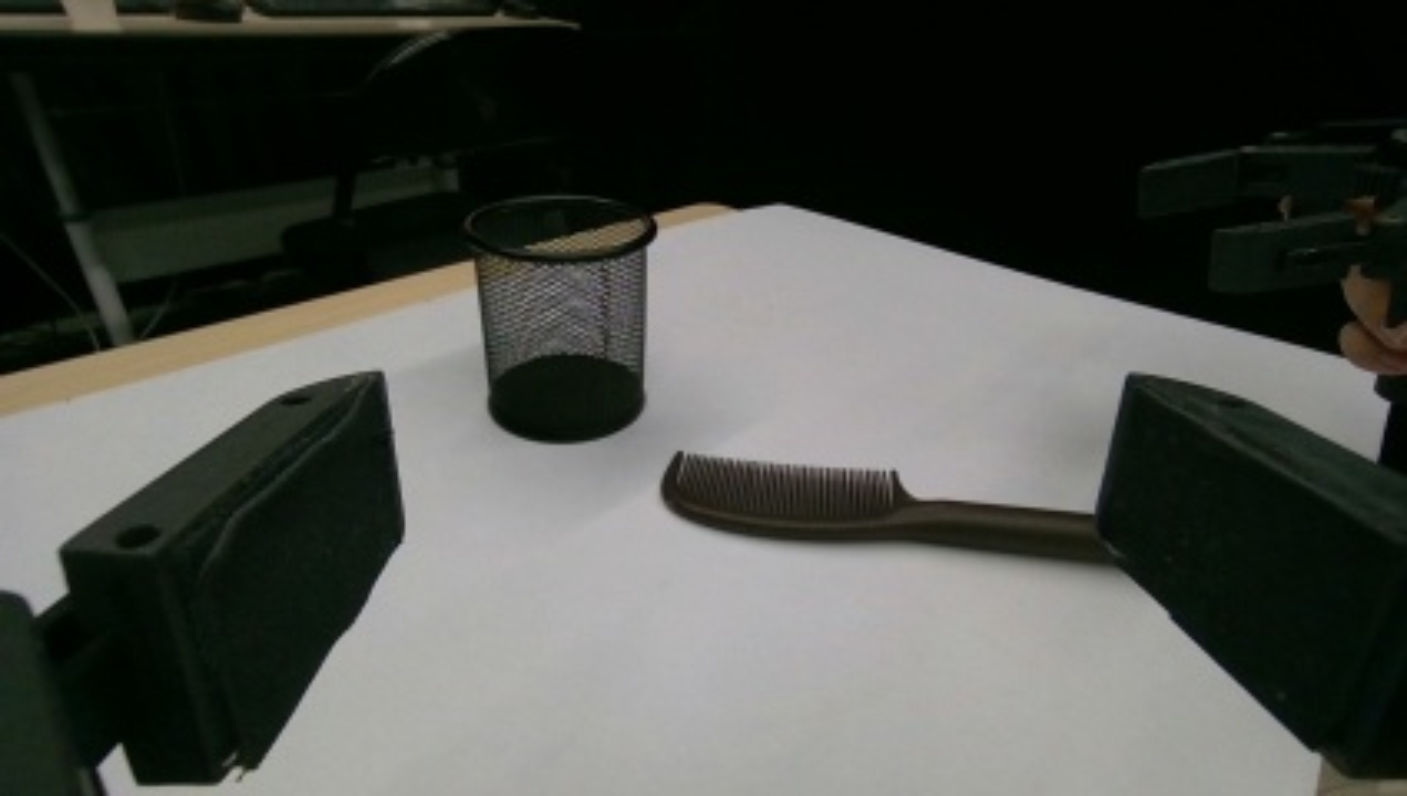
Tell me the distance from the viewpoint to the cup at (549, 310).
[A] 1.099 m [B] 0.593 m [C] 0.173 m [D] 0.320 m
[D]
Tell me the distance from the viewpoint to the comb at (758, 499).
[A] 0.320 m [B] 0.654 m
[A]
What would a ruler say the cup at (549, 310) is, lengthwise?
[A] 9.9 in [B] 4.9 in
[B]
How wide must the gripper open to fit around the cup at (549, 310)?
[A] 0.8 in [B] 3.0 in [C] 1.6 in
[B]
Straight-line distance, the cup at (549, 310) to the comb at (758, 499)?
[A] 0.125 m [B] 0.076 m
[A]
